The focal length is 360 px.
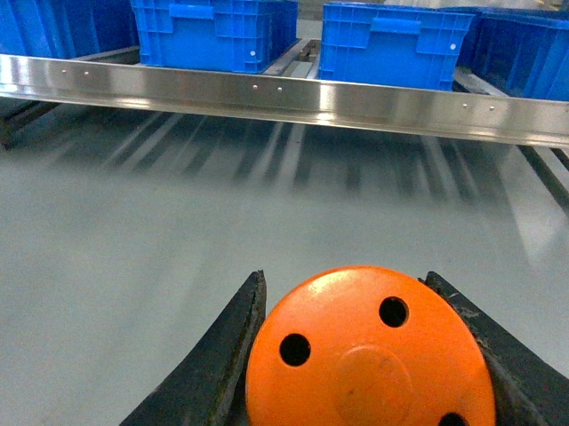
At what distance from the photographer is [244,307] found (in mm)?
78

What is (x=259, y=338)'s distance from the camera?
70 millimetres

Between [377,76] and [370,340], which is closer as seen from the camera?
[370,340]

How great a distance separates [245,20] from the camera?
2.685ft

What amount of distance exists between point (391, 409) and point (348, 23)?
883 millimetres

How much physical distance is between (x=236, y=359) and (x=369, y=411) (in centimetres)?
2.6

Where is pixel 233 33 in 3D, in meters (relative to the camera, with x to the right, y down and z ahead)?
(-0.128, -0.439, 0.826)

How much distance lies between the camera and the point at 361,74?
85.7cm

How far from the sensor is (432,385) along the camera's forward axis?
0.06 metres

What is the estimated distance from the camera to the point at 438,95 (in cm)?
75.3

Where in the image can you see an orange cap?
[369,355]

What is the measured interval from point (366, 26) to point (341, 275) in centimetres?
86.4

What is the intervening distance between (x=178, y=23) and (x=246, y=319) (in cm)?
93.4

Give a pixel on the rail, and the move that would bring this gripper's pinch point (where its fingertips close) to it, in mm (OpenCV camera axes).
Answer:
(284, 92), offset (-17, -312, 697)

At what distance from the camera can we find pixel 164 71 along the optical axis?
0.81 m

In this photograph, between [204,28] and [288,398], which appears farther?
[204,28]

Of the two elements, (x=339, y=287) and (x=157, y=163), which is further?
(x=157, y=163)

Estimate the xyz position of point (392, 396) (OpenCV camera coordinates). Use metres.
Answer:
(0.019, 0.031, 0.063)

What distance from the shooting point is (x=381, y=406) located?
2.56 inches
